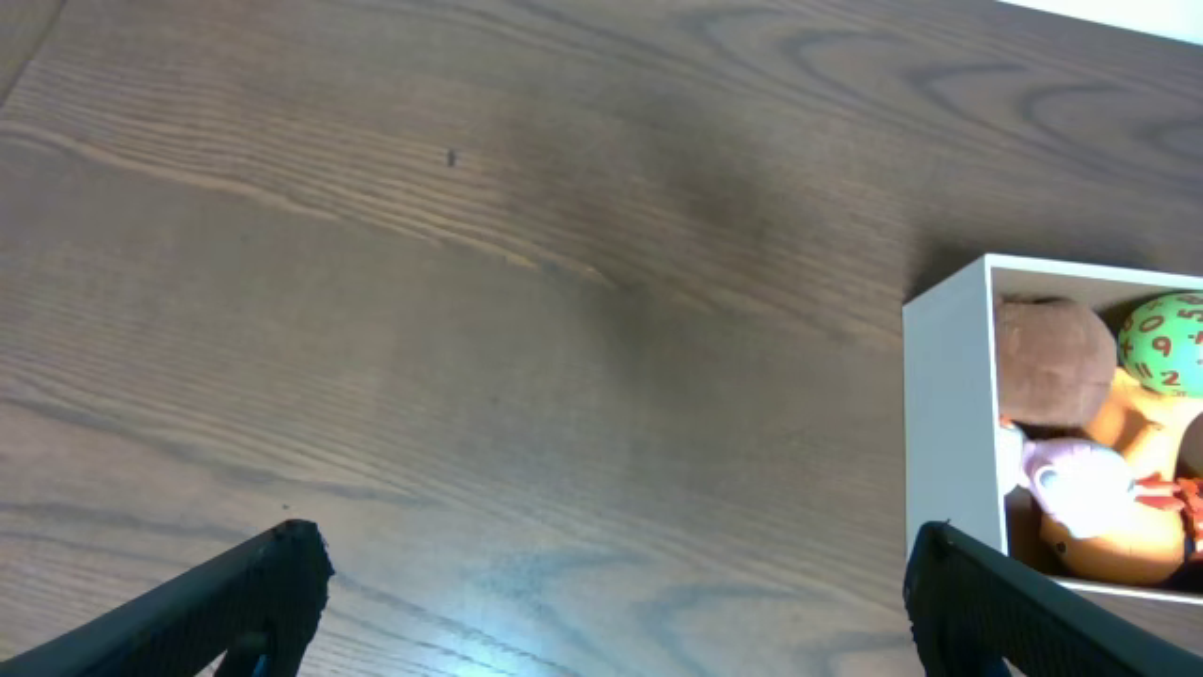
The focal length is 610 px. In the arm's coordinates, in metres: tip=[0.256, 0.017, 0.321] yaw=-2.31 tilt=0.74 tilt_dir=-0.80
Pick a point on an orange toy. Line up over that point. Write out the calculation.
Orange toy: at (1134, 555)
Going straight down, the gripper lands at: (578, 525)
Offset right in the picture ≈ 0.333 m
Offset up in the picture ≈ -0.016 m
Picture right, in the arm's axes = (cos(yaw), sin(yaw)) = (cos(-2.31), sin(-2.31)) = (-0.674, -0.739)
Picture up, in the arm's axes = (-sin(yaw), cos(yaw)) = (0.739, -0.674)
Move = offset right × picture right + offset up × picture up = 0.333 × (-0.674, -0.739) + (-0.016) × (0.739, -0.674) = (-0.236, -0.235) m
New position = tip + move = (0.256, 0.017) + (-0.236, -0.235) = (0.020, -0.218) m
Length of the move = √((-0.236)² + (-0.235)²) = 0.333 m
Lined up before the move (within 0.02 m)? 0.333 ≥ 0.02, so no
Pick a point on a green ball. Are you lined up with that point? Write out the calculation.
Green ball: at (1162, 328)
Going straight down, the gripper lands at: (578, 525)
Offset right in the picture ≈ 0.350 m
Offset up in the picture ≈ 0.116 m
Picture right, in the arm's axes = (cos(yaw), sin(yaw)) = (cos(-2.31), sin(-2.31)) = (-0.674, -0.739)
Picture up, in the arm's axes = (-sin(yaw), cos(yaw)) = (0.739, -0.674)
Move = offset right × picture right + offset up × picture up = 0.350 × (-0.674, -0.739) + 0.116 × (0.739, -0.674) = (-0.150, -0.337) m
New position = tip + move = (0.256, 0.017) + (-0.150, -0.337) = (0.106, -0.320) m
Length of the move = √((-0.150)² + (-0.337)²) = 0.369 m
Lined up (within 0.02 m)? 0.369 ≥ 0.02, so no
